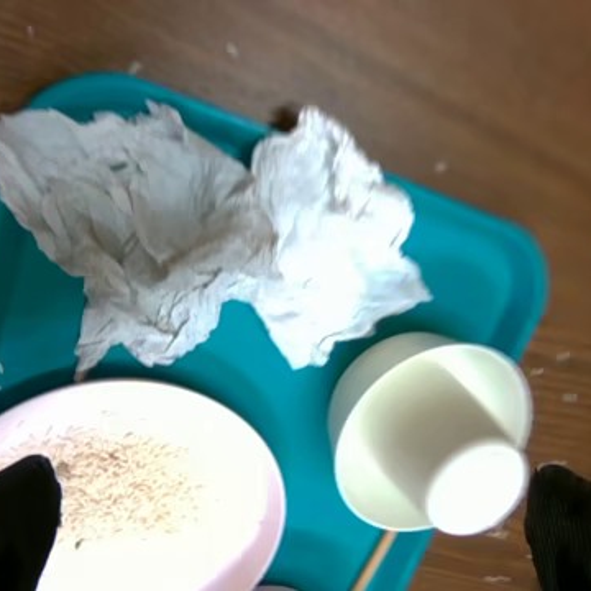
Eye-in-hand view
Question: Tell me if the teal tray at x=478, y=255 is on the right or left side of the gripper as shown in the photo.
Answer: right

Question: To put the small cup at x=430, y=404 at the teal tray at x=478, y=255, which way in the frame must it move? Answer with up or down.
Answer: up

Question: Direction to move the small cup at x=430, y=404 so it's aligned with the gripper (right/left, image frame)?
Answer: left

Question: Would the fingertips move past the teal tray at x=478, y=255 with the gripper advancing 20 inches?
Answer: yes

